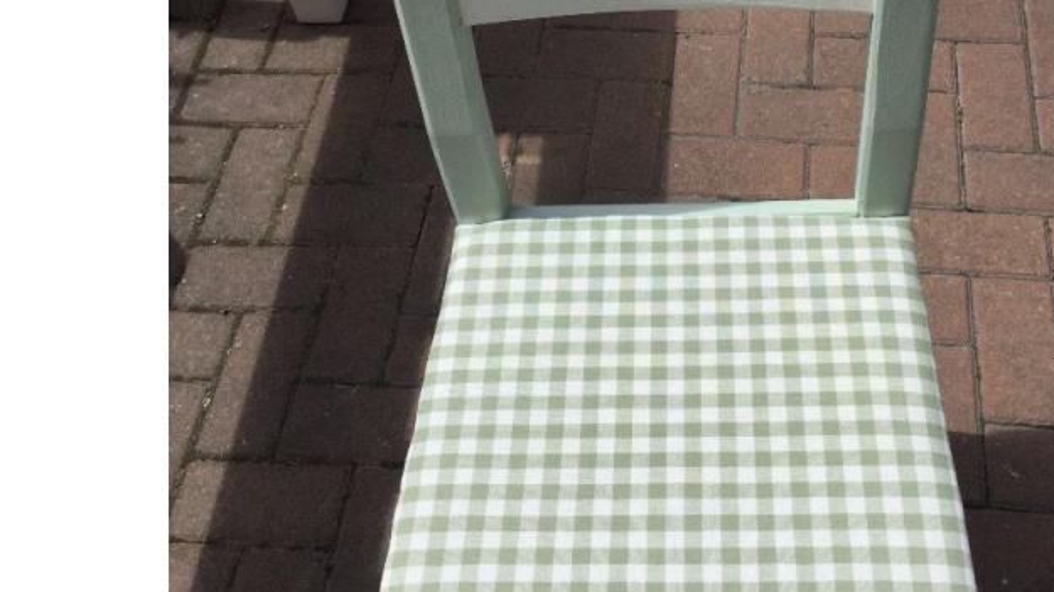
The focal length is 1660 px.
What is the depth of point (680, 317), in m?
1.24
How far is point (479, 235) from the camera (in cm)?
130.9
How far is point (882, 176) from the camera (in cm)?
128.1
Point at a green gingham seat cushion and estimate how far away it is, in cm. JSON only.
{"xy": [678, 478], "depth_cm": 115.7}
